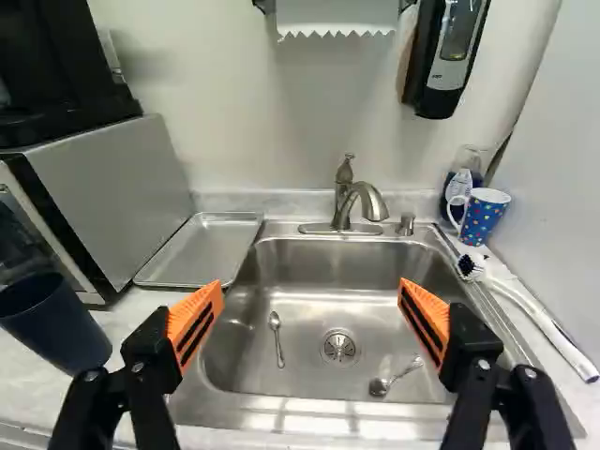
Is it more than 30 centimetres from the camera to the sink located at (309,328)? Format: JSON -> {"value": true}
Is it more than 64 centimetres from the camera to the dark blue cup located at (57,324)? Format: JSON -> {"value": false}
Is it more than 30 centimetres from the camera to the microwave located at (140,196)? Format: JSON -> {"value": true}
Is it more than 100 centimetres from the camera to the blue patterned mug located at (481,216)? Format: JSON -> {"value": false}
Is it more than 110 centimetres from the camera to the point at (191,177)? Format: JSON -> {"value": false}
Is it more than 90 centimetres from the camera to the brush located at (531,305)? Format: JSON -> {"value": false}
